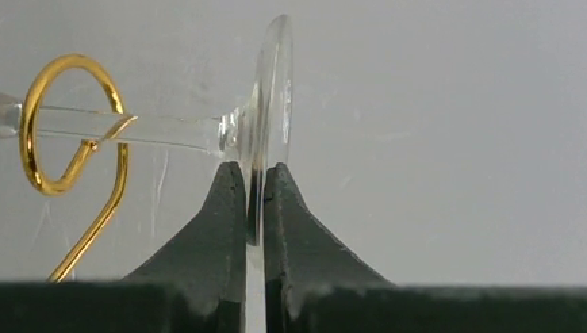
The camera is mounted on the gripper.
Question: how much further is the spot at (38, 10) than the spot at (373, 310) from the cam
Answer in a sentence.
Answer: I'd say 45.2 centimeters.

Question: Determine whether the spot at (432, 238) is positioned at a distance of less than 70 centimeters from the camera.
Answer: Yes.

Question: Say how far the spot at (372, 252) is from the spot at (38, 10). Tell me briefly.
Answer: 34.5 centimeters

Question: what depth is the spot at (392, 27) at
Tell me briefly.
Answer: Around 43.1 centimeters.

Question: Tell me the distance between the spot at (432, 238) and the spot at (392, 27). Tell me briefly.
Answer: About 15.5 centimeters apart.

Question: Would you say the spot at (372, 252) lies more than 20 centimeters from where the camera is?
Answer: Yes.

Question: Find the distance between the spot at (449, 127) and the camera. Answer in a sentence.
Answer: The camera is 42.2 centimeters from the spot at (449, 127).

